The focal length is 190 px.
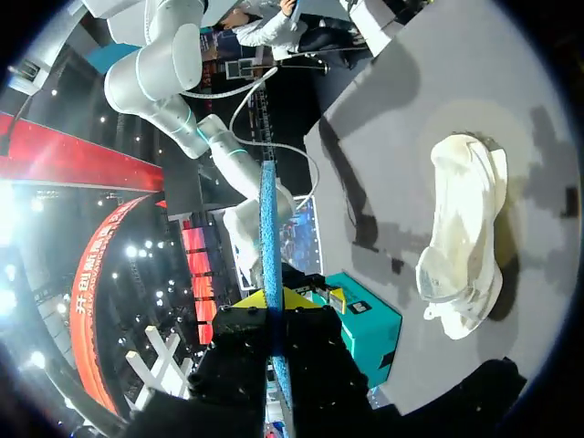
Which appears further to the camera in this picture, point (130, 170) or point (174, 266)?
point (174, 266)

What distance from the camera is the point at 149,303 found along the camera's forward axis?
12.871 ft

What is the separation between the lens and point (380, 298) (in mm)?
472

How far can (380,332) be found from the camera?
359mm

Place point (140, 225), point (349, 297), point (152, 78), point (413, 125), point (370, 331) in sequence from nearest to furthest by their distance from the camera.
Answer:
point (152, 78) < point (413, 125) < point (370, 331) < point (349, 297) < point (140, 225)

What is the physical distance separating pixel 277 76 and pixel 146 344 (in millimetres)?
6370

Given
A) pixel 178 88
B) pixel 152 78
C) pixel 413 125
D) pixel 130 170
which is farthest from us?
pixel 130 170

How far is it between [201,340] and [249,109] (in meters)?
7.011

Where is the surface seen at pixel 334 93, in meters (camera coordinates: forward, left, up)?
(1.792, -0.548, 1.401)

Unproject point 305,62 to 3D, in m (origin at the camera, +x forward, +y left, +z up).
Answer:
(1.779, -0.239, 1.899)

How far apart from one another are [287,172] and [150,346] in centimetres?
540.8

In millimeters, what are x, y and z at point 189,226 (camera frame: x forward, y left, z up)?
(5523, 3008, -260)

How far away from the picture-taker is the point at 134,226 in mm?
3892

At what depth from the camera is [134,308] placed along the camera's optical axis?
331.9 cm

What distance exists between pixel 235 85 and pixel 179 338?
631.7 centimetres

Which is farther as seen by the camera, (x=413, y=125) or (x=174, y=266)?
(x=174, y=266)

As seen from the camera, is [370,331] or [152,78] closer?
[152,78]

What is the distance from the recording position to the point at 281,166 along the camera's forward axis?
2272mm

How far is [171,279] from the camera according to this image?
16.921 ft

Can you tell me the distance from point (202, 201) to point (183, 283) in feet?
15.438

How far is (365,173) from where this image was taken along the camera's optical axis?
476 mm

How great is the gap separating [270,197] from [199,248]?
618.9cm

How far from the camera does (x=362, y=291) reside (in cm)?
54.0
